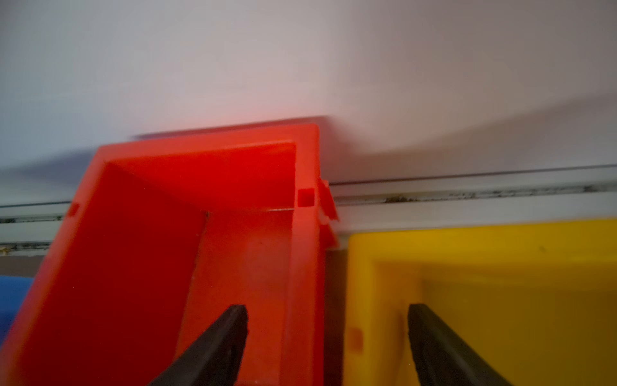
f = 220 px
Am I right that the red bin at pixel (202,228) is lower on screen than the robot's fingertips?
No
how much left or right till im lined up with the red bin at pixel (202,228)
Left by 9.4 cm
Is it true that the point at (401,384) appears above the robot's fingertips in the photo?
No
